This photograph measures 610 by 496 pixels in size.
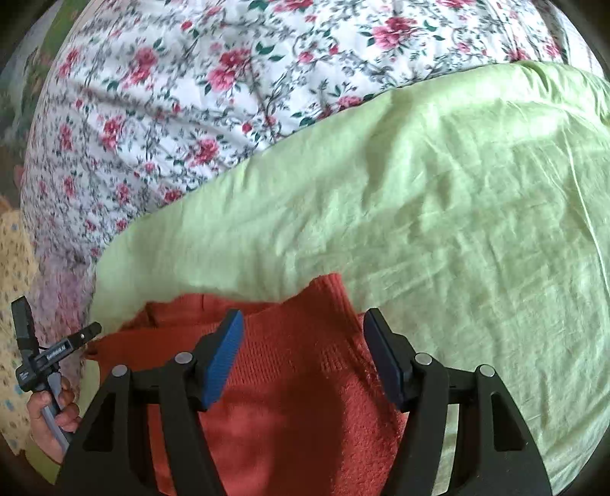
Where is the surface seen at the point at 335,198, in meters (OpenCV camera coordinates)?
(0.029, -0.049, 0.208)

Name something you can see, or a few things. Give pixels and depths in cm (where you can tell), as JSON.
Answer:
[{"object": "white floral quilt", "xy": [190, 95], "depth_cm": 18.9}, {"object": "yellow patterned fabric", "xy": [11, 286]}, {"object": "green sheet", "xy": [457, 229], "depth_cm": 14.6}]

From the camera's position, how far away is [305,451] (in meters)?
0.116

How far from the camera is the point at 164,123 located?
21.2cm

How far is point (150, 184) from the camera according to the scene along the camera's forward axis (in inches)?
11.10

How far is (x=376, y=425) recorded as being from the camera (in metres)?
0.103

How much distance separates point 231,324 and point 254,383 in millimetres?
91

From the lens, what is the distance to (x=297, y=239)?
21.8 cm

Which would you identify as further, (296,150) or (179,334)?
(296,150)

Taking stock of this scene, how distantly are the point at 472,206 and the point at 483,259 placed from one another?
0.149ft

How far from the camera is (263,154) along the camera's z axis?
0.254 metres

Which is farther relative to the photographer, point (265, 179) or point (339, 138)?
point (265, 179)

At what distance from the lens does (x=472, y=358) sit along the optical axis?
104mm

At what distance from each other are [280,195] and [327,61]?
5.97 inches

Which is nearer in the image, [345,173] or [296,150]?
[345,173]

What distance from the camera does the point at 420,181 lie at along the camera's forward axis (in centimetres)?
17.3

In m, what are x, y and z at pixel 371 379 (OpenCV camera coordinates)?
(0.040, 0.073, 0.118)

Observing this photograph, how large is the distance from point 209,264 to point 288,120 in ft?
0.603
